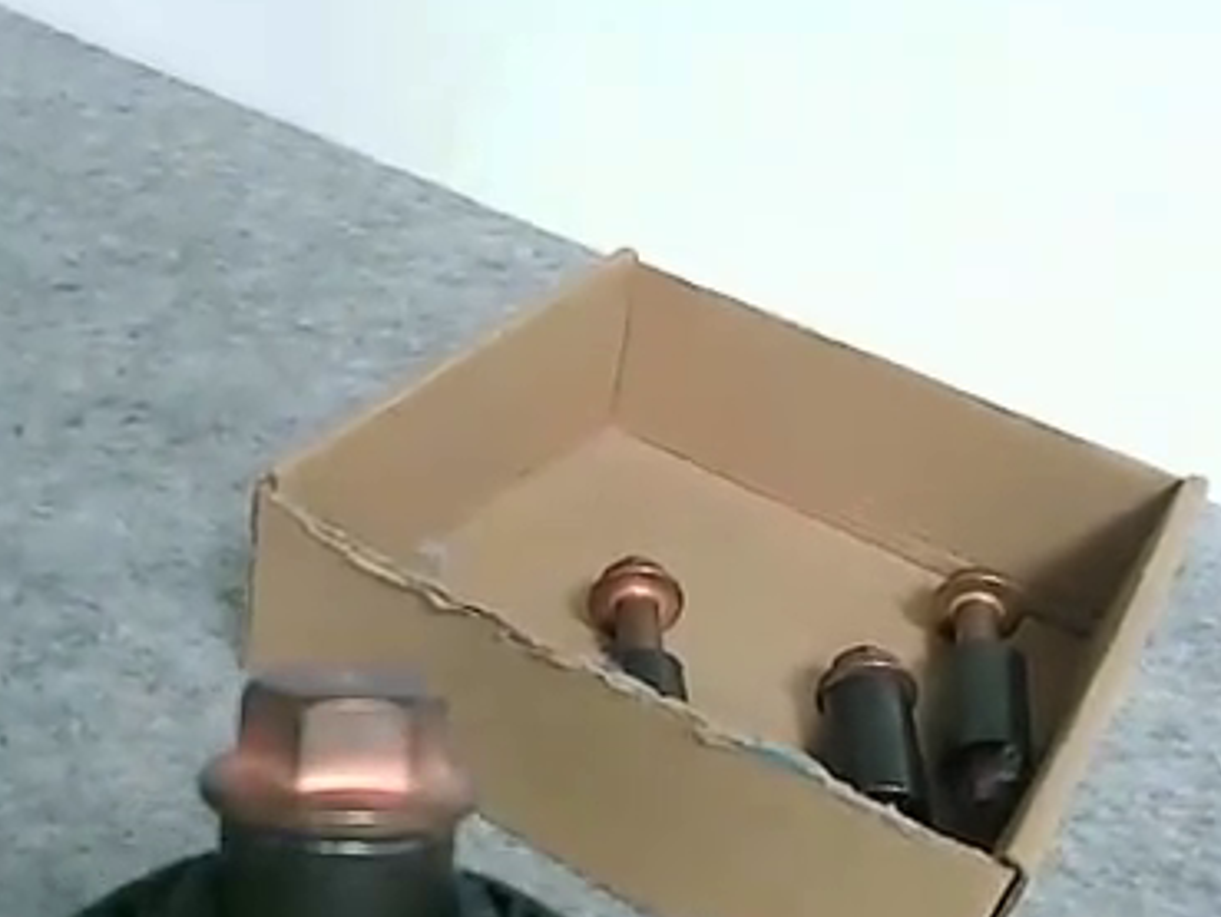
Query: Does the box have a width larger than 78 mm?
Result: yes
